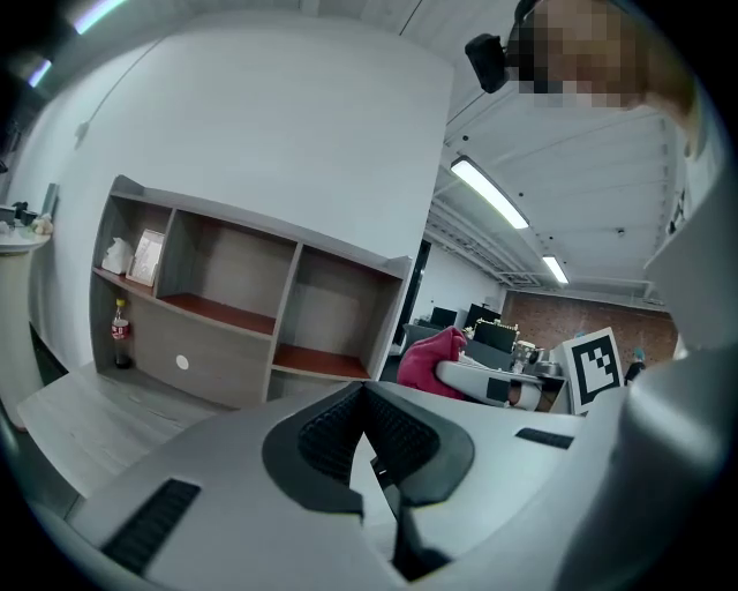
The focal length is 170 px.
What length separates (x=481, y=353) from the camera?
6.695 feet

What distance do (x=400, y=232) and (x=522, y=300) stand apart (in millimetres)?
5643

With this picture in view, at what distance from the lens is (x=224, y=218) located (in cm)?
27.9

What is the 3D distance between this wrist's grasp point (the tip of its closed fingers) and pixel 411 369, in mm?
94

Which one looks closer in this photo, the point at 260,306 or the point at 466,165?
the point at 260,306

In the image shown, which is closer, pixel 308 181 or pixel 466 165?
pixel 308 181

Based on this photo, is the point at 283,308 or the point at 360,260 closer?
the point at 283,308

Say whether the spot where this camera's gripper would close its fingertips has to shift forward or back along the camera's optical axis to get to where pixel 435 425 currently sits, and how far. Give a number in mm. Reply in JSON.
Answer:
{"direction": "back", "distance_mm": 54}

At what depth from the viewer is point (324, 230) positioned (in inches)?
18.55

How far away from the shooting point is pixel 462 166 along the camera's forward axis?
1.179m

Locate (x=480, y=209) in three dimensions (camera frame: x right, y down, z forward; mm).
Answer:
(1747, -1318, 2263)

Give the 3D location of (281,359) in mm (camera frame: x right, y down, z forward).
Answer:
(-207, 158, 379)

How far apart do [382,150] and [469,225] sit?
285.4 cm

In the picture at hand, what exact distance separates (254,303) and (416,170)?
27.47 inches

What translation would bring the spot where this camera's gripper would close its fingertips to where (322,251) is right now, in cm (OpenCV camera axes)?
(-10.6, -14.7, 25.2)

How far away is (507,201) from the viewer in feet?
4.393

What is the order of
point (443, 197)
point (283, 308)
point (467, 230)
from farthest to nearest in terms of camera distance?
point (467, 230) → point (443, 197) → point (283, 308)

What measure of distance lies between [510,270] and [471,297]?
50.64 inches

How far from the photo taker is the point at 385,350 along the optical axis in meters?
0.426

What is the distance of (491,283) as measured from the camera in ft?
14.574

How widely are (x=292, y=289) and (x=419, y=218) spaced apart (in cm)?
47.3

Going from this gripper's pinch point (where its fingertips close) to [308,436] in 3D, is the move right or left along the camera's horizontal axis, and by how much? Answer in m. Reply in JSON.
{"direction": "left", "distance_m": 0.031}

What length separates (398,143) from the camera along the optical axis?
20.11 inches

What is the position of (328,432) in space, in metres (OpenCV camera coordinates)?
(-0.019, 0.066, 0.068)

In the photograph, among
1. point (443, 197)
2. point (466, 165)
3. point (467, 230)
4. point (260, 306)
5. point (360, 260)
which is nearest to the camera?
point (360, 260)

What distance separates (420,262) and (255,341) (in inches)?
147.75

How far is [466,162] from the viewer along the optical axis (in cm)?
112.0
